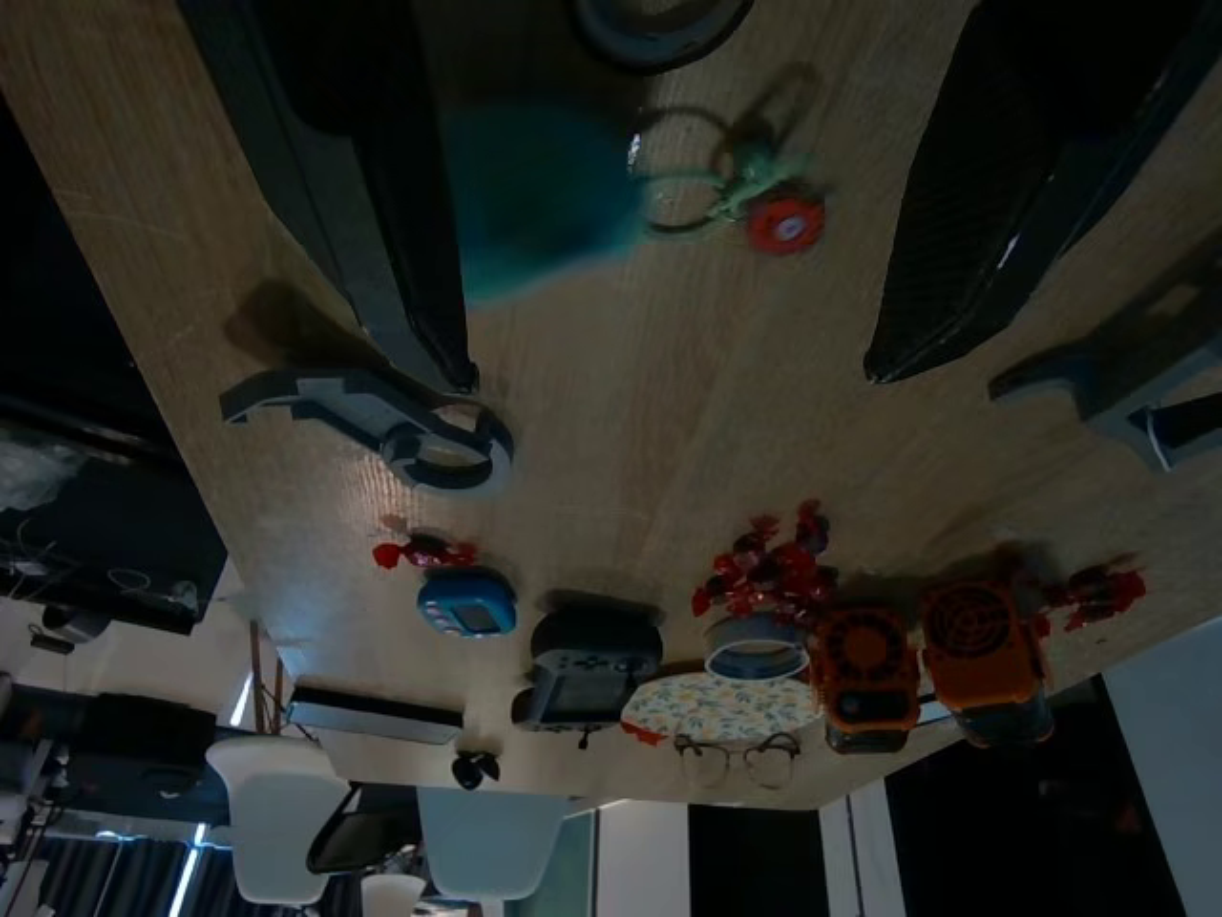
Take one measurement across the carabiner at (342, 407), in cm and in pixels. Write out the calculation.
Actual size ≈ 12.1 cm
Endpoints: (251, 376), (508, 464)
Size in the image = √((508 - 251)² + (464 - 376)²) = 272 px
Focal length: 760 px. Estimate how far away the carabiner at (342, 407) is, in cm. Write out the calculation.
Depth = focal length · actual size / size in the image = 760 · 12.1 / 272 = 33.8 cm
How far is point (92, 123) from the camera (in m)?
0.231
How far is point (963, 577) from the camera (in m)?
0.469
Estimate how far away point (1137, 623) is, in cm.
51.9
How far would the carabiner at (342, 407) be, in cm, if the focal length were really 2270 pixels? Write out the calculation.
Depth = focal length · actual size / size in the image = 2270 · 12.1 / 272 = 101.0 cm
